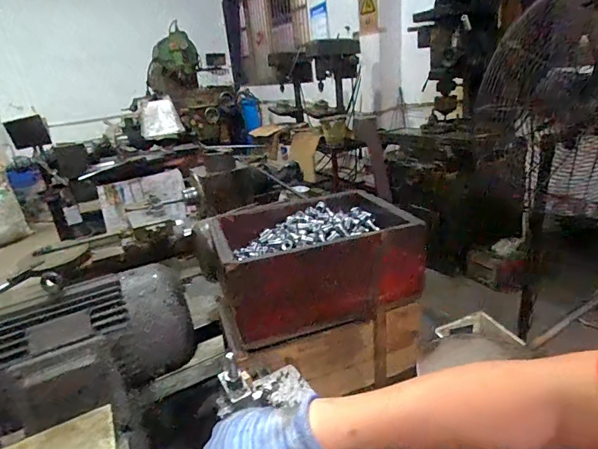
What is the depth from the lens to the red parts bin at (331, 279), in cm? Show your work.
Opposite edges: (218, 279), (426, 235)
Actual size across the view ≈ 41.4 cm
Size in the image = √((426 - 218)² + (279 - 235)²) = 213 px
Focal length ≈ 390 px
Distance from the camera = focal length · actual size / size in the image = 390 · 41.4 / 213 = 75.8 cm
